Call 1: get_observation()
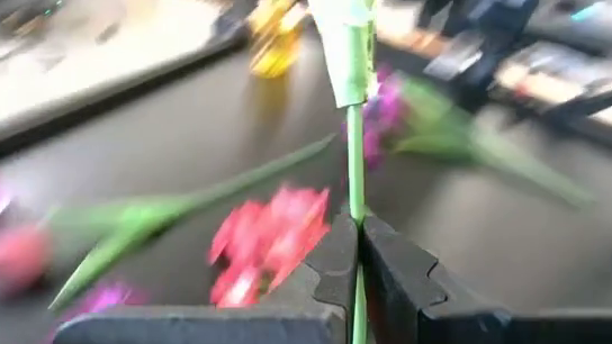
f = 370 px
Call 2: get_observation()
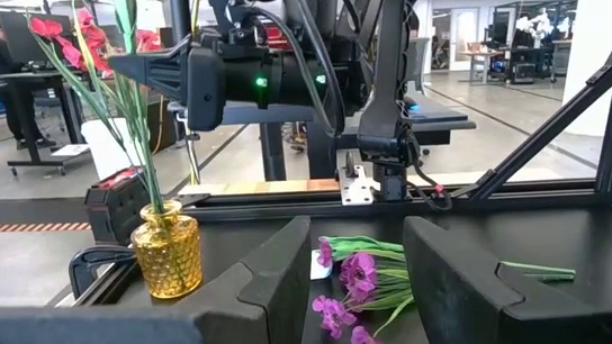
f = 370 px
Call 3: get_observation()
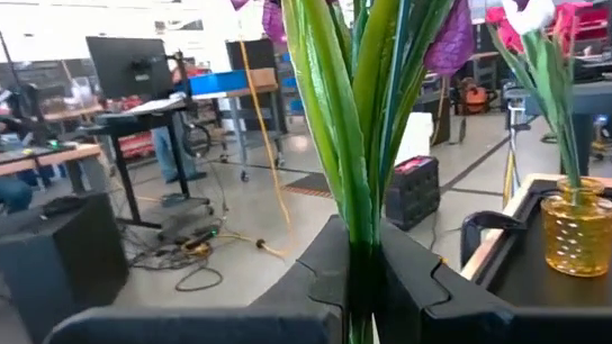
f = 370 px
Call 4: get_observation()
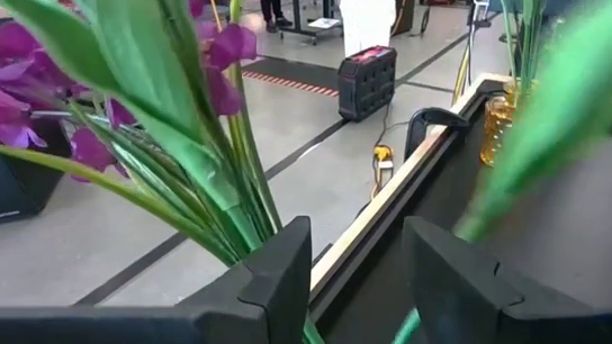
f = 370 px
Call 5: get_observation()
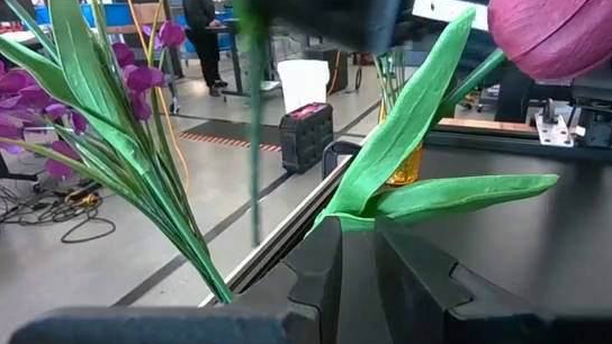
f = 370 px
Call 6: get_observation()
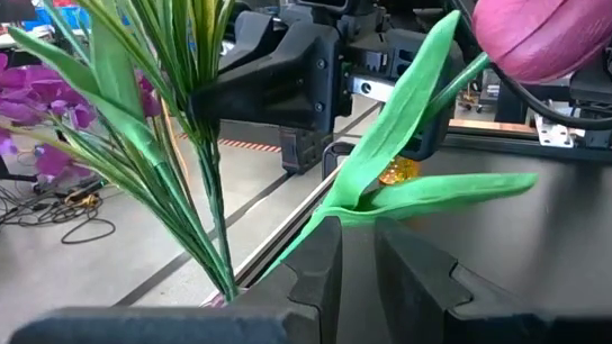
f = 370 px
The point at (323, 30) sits 190 mm from the camera.
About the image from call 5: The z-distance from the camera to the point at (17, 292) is 1683 mm.
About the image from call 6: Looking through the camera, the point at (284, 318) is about 35 mm away.
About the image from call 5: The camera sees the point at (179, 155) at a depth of 2951 mm.
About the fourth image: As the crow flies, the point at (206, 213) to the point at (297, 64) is 3470 mm.
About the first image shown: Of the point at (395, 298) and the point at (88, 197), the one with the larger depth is the point at (88, 197).
